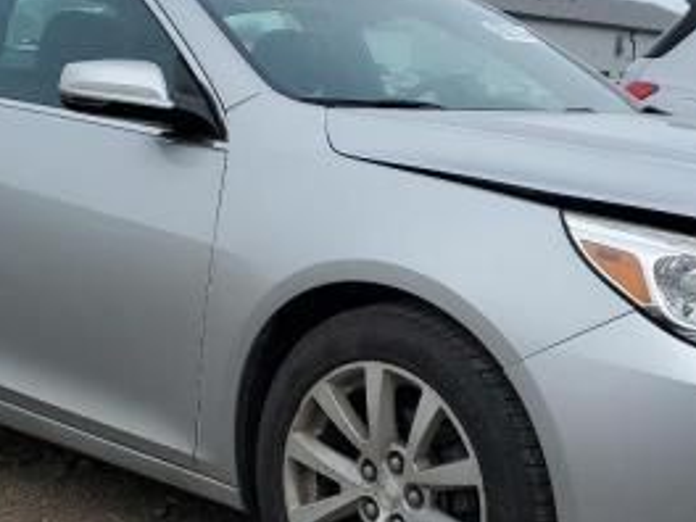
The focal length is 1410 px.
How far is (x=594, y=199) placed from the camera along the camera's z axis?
2.53 m

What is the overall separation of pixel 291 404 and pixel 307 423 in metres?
0.05

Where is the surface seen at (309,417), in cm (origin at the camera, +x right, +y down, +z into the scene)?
(-8, 32, 287)

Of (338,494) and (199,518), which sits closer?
(338,494)

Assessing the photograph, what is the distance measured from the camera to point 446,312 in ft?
8.56

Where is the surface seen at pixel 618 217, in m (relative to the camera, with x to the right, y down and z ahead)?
(0.49, -0.08, 2.51)

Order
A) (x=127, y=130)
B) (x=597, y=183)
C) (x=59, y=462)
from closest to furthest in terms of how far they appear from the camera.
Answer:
(x=597, y=183)
(x=127, y=130)
(x=59, y=462)

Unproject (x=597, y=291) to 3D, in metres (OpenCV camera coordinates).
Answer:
(0.44, 0.05, 2.45)

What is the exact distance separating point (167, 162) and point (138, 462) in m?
0.70

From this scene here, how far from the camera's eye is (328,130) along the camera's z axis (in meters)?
2.96

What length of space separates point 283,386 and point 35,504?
1.22 meters

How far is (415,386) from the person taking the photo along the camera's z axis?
269cm

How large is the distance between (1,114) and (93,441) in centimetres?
88

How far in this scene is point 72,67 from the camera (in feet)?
10.2

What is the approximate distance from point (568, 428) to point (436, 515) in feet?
1.18

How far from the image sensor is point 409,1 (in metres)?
3.91

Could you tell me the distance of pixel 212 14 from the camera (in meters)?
3.34

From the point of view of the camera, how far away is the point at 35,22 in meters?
3.74

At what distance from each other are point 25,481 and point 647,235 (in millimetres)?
2181

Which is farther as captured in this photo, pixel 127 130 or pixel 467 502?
pixel 127 130

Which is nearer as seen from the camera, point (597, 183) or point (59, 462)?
point (597, 183)

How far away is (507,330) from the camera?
251 centimetres

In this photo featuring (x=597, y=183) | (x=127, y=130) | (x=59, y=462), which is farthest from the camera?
(x=59, y=462)
